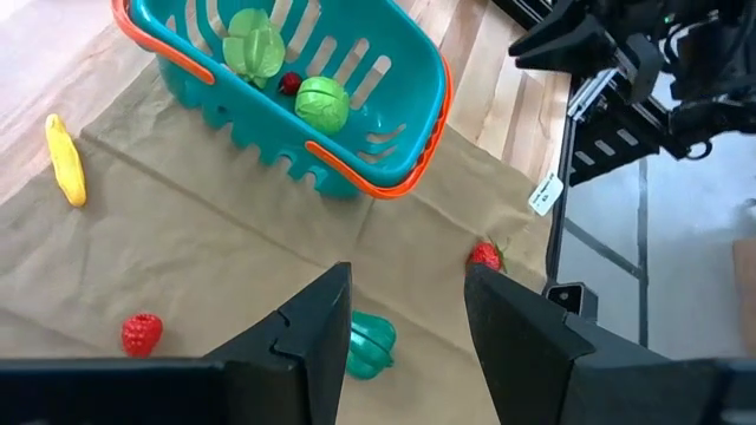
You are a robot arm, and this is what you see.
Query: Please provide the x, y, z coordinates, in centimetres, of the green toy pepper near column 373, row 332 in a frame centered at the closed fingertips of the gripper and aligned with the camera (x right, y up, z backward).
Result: (-1.5, -7.0, -18.4)
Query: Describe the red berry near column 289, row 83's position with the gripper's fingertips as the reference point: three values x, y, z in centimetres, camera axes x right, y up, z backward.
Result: (-9.4, 14.3, -24.6)
